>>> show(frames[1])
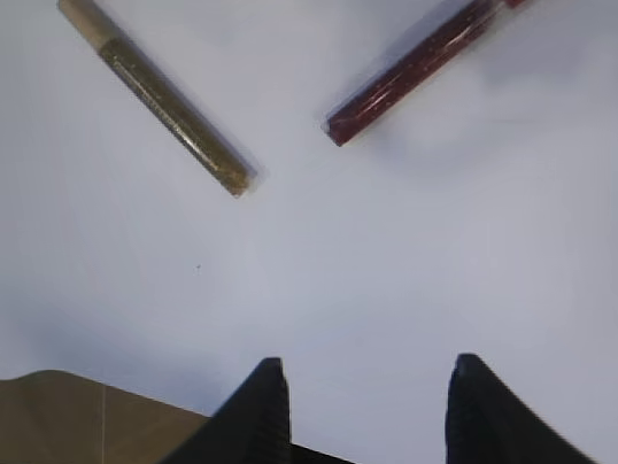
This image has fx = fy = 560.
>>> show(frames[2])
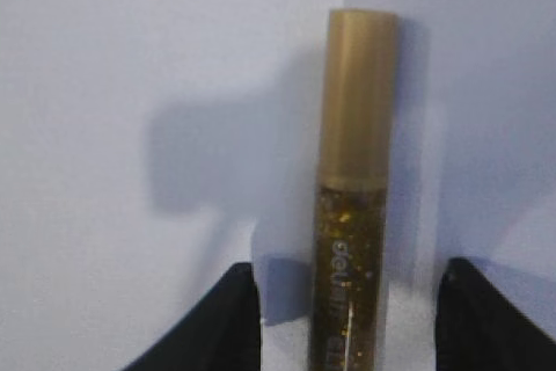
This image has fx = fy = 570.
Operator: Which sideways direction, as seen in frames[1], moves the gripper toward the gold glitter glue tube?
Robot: left
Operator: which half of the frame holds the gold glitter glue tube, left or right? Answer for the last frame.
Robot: right
